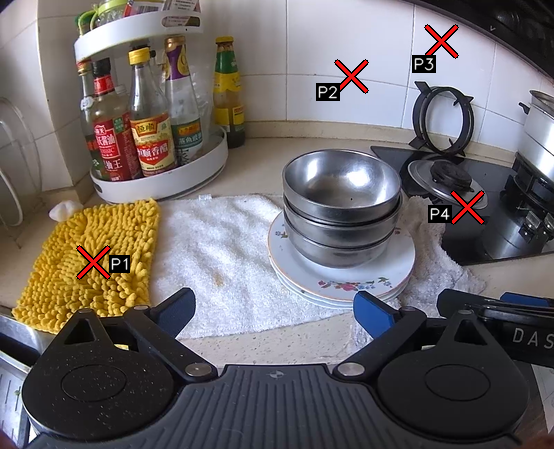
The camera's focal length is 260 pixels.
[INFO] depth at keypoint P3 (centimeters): 44
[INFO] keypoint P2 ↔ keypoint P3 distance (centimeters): 30
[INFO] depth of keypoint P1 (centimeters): 28
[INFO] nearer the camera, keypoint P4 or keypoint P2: keypoint P4
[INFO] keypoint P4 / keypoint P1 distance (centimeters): 62
